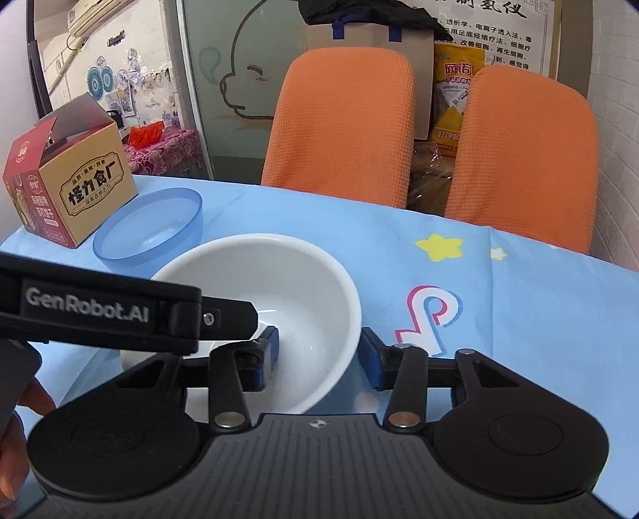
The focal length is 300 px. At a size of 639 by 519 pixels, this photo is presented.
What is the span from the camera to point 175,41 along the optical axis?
3.655 ft

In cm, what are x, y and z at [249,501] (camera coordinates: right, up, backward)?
(-1.1, -3.7, -3.4)

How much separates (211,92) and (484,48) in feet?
4.091

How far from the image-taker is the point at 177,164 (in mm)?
1393

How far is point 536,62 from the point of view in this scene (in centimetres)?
63.2

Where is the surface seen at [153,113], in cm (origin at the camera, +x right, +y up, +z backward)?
(-103.8, 91.9, -148.4)

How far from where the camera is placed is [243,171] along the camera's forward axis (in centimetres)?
152.3

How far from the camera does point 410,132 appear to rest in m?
0.557

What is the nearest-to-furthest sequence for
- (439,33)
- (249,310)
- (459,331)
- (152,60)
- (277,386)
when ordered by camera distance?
(249,310) → (277,386) → (459,331) → (439,33) → (152,60)

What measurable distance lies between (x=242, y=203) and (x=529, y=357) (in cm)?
27.3

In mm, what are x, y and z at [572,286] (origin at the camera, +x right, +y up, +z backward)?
(200, -20, -173)

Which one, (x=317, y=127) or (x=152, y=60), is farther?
(x=152, y=60)

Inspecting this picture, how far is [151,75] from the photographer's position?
4.281 ft

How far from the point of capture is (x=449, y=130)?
0.808 m

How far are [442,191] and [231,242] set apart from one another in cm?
79.4

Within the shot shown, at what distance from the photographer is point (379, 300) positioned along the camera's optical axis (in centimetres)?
18.3

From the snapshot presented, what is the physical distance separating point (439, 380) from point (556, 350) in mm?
123

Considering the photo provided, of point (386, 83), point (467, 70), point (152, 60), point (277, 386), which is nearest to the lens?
point (277, 386)

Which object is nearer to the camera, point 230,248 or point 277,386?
point 277,386

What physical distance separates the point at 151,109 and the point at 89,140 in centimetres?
166.8

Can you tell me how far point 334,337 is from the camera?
0.420ft

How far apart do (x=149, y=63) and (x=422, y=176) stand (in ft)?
5.453

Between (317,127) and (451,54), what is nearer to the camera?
(317,127)
